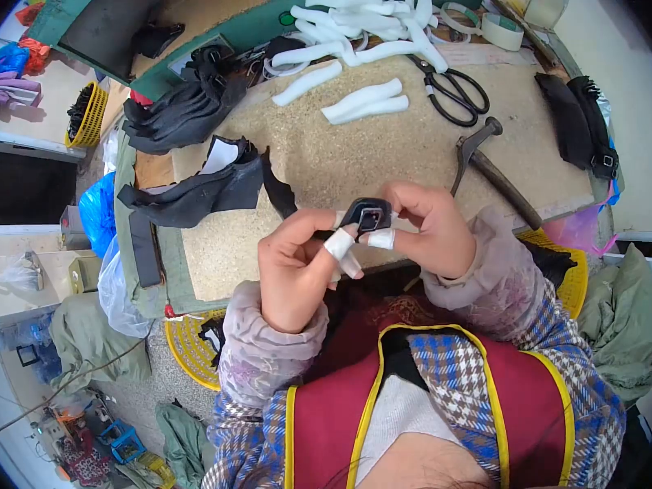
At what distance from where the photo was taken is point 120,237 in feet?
1.367

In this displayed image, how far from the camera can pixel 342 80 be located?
325mm

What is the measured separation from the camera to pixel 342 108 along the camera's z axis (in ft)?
1.025

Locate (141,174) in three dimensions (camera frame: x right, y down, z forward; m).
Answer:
(-0.396, -0.152, 0.418)

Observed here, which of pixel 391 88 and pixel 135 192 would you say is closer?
pixel 135 192

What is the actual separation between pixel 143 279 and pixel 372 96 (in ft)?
1.713

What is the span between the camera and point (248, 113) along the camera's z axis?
35.1 cm

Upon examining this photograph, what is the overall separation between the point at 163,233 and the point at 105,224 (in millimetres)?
516

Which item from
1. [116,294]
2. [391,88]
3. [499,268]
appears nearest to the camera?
[499,268]

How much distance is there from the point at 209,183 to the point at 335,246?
23.0 cm

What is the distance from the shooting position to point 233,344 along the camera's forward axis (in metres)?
0.195

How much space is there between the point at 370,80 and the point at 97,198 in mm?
922

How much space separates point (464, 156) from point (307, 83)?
0.255 m

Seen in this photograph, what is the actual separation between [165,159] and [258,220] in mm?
265

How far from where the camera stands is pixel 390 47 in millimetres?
293

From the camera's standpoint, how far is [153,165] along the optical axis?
413 millimetres

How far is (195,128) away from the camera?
1.029 feet

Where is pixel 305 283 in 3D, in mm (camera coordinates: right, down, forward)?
(-16, 31, 193)

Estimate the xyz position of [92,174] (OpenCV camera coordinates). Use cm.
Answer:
(-199.3, -61.5, 137.5)

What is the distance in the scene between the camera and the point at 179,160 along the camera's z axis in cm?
36.9

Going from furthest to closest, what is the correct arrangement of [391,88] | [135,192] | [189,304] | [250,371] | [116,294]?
[116,294] > [189,304] > [391,88] > [135,192] > [250,371]

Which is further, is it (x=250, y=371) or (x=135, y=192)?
(x=135, y=192)
